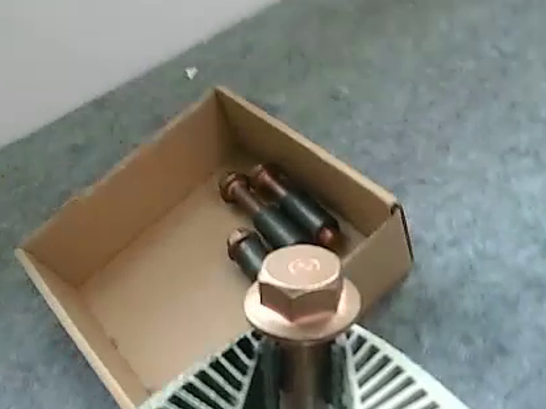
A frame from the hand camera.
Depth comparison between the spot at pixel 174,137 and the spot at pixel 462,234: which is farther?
the spot at pixel 174,137
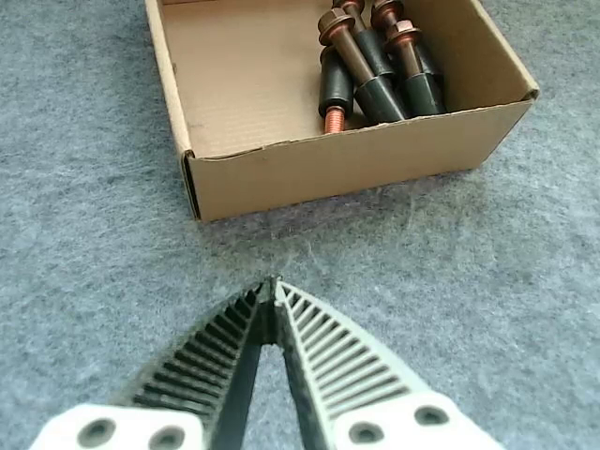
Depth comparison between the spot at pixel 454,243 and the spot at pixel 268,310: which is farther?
the spot at pixel 454,243
